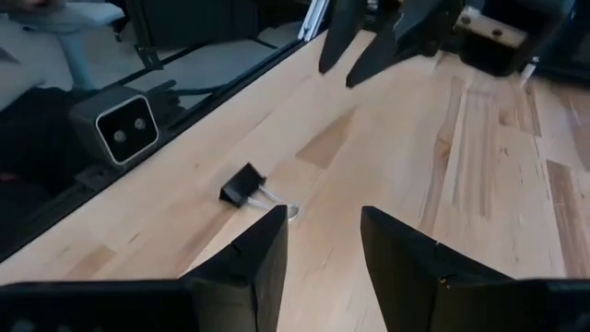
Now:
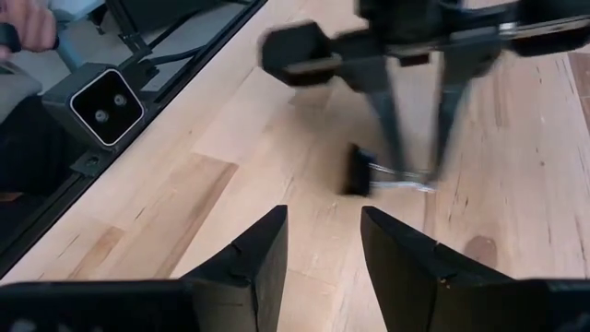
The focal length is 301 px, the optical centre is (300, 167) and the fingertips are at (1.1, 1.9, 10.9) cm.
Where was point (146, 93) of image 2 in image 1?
[162, 119]
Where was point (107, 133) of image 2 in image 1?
[120, 152]
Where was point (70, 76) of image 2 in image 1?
[95, 91]
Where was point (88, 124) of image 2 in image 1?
[107, 142]
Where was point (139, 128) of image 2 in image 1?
[150, 151]
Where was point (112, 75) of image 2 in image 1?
[141, 101]
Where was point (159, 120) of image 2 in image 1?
[169, 146]
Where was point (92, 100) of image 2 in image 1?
[115, 121]
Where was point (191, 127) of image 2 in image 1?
[198, 161]
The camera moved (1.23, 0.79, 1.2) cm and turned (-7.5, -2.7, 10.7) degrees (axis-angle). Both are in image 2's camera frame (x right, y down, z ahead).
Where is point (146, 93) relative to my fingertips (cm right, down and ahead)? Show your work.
In image 1: (162, 119)
Lens distortion: small
With the camera's turn undone = (162, 119) rotated by (7.5, 2.7, -10.7) degrees = (166, 105)
Shift in x = 166 - 146 = 20 px
Pixels from centre = 166 - 300 = -134 px
Depth = (focal length · move right - pixels from centre · move ahead) / shift = (301 · 1.23 - (-134) · 1.2) / 20 = (370.23 - (-160.8)) / 20 = 531.03 / 20 = 26.6 cm
Right of the camera ≈ -13.8 cm
Down from the camera ≈ -6.6 cm
From the fingertips = (right, down, depth) - fingertips = (-13.8, -6.6, 26.6) - (1.1, 1.9, 10.9) = (-14.9, -8.5, 15.7) cm
Between the fingers? no
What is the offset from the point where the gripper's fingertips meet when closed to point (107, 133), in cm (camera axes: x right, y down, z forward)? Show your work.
In image 1: (120, 152)
Lens distortion: small
With the camera's turn undone = (120, 152) rotated by (7.5, 2.7, -10.7) degrees = (134, 145)
Shift in x = 134 - 107 = 27 px
Pixels from centre = 134 - 300 = -166 px
Depth = (focal length · move right - pixels from centre · move ahead) / shift = (301 · 1.23 - (-166) · 1.2) / 27 = (370.23 - (-199.2)) / 27 = 569.43 / 27 = 21.1 cm
Right of the camera ≈ -13.7 cm
Down from the camera ≈ -2.5 cm
From the fingertips = (right, down, depth) - fingertips = (-13.7, -2.5, 21.1) - (1.1, 1.9, 10.9) = (-14.8, -4.4, 10.2) cm
Between the fingers? no
